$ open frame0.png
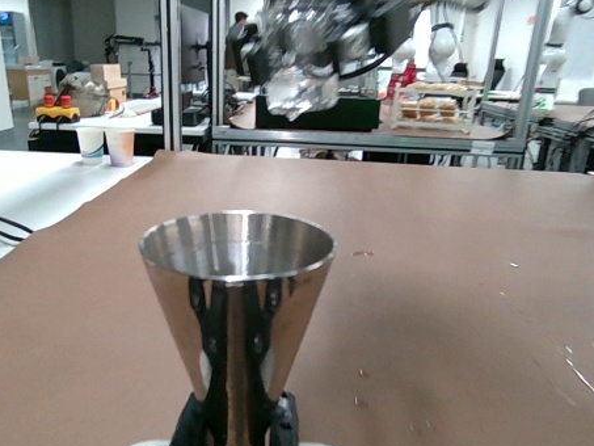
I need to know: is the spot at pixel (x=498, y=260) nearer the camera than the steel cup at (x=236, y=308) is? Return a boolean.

false

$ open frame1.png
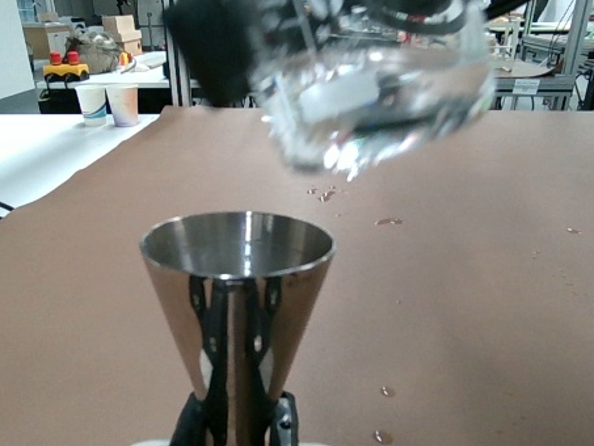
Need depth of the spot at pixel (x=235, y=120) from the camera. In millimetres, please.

I'd estimate 1147 millimetres.

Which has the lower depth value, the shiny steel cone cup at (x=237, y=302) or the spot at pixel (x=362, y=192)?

The closer one is the shiny steel cone cup at (x=237, y=302).

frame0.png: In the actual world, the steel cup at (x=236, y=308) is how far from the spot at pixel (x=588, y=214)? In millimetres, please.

It's about 1044 millimetres.

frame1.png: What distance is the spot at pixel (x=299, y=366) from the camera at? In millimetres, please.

It's about 362 millimetres away.

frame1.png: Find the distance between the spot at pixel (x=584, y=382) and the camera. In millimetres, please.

The depth is 350 millimetres.

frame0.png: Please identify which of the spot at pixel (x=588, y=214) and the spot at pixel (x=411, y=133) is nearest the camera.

The spot at pixel (x=588, y=214), by the look of it.

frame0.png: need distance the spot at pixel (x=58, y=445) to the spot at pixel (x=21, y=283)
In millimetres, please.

About 291 millimetres, straight-line.

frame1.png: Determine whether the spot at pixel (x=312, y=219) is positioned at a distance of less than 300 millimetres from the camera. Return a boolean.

false

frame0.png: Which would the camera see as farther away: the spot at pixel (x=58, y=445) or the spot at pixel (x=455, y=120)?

The more distant is the spot at pixel (x=455, y=120).

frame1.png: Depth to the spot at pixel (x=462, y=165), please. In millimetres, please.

824 millimetres from the camera.

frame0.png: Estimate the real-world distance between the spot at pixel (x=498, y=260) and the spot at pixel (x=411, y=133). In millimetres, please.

About 1401 millimetres apart.

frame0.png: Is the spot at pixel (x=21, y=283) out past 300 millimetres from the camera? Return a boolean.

true

